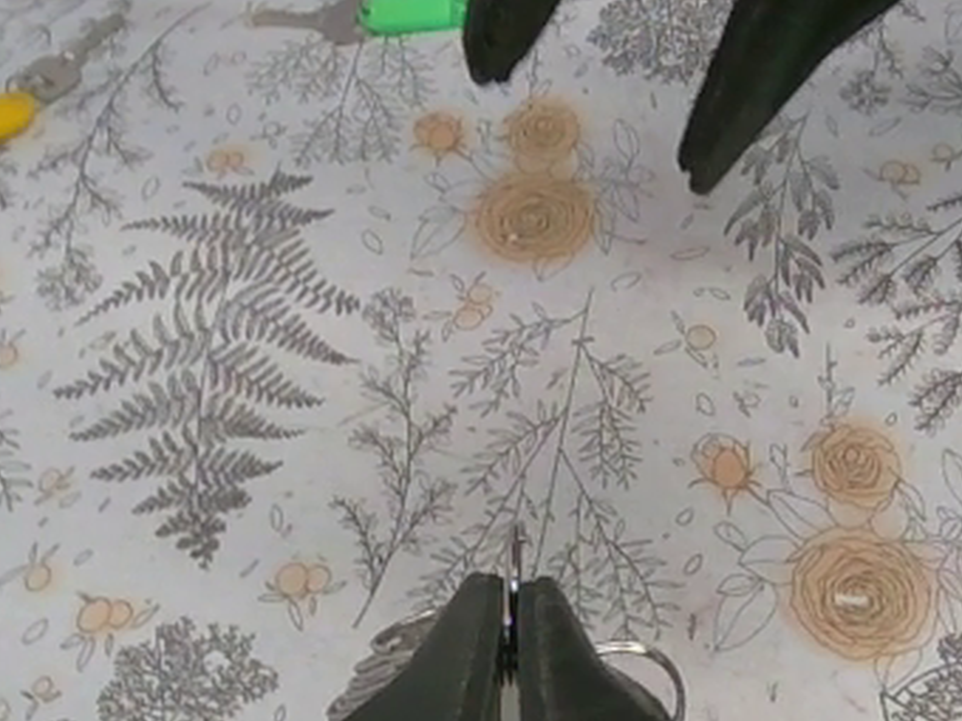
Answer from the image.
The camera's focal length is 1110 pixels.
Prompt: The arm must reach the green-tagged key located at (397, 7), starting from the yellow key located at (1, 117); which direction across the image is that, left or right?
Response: right

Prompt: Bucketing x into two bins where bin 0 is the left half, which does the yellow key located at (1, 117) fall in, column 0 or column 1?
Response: column 0

